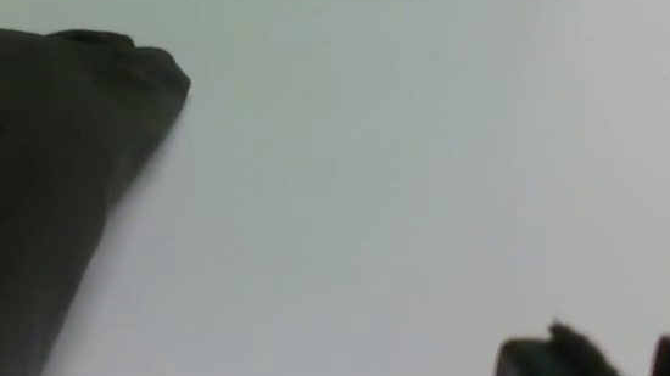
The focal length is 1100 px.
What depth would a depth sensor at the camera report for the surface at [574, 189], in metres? 0.43 m
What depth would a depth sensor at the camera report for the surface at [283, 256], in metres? 0.39 m
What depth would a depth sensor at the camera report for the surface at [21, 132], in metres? 0.38 m
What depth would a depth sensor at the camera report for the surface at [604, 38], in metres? 0.52 m
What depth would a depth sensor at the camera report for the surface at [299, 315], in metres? 0.37 m
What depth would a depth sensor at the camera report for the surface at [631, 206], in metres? 0.42 m
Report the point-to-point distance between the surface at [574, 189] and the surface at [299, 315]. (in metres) 0.12 m
